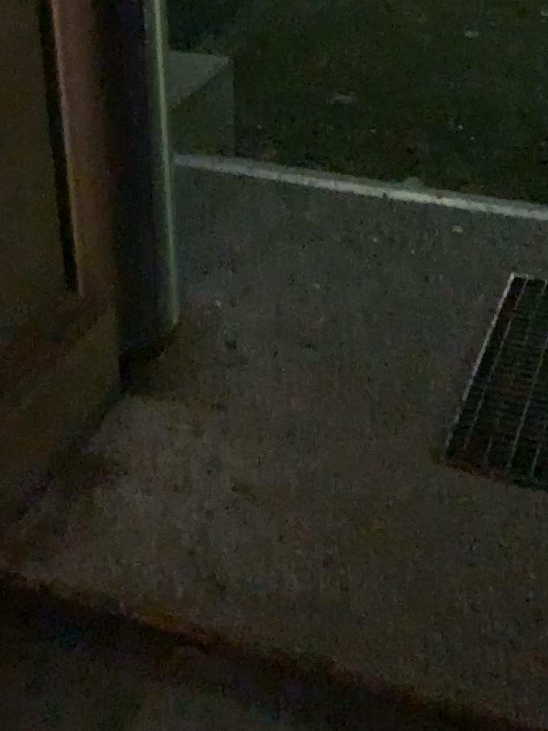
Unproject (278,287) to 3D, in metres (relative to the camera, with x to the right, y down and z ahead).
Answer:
(0.01, -0.17, 2.63)

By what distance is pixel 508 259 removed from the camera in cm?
273

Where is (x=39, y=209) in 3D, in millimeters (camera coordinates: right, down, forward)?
(-394, -261, 1973)

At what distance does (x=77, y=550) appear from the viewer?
1898mm

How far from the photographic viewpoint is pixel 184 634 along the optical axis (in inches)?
69.3

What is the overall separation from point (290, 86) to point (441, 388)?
8.81ft

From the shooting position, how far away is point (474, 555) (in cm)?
189

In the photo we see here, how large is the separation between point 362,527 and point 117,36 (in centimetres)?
92

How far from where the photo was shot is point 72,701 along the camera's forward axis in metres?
1.68

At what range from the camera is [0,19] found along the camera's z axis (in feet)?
5.63

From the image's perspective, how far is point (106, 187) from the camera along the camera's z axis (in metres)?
2.10

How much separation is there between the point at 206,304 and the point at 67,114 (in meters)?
0.72

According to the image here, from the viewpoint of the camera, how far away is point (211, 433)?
7.14 ft

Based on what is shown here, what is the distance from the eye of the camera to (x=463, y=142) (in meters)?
4.34

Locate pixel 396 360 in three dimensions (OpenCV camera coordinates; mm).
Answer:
(244, -11, 2393)
